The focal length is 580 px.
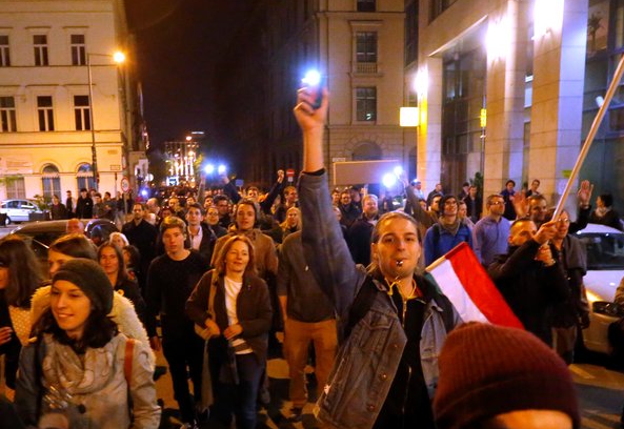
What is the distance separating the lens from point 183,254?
579 cm

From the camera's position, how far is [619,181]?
654 inches

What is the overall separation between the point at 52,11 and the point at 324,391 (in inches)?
1950

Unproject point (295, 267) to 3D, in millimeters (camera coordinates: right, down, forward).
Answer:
(-150, 513, 5626)

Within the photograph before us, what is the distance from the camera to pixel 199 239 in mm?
8047

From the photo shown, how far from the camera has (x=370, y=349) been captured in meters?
2.52

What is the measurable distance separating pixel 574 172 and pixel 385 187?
22.5 metres

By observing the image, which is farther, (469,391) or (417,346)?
(417,346)

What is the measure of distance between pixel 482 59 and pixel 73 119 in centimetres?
3241

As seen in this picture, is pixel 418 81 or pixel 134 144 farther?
pixel 134 144

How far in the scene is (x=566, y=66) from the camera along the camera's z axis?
15.1 meters

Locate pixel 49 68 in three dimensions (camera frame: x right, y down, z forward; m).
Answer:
(-18.82, -10.49, 45.73)

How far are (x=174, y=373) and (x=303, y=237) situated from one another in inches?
134

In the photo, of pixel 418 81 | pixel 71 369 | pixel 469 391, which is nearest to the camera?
pixel 469 391

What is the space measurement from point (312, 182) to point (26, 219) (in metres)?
40.3

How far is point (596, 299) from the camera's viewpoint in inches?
260

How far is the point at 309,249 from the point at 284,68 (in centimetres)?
5612

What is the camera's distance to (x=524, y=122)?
1996 centimetres

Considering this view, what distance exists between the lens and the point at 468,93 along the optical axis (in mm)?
26684

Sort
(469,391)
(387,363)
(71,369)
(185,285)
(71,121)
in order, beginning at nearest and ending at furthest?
(469,391) → (387,363) → (71,369) → (185,285) → (71,121)

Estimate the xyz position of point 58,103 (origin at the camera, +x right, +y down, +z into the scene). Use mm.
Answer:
(-18341, -8021, 45823)

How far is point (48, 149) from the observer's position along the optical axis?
45.5 m

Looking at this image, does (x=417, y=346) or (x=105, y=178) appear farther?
(x=105, y=178)
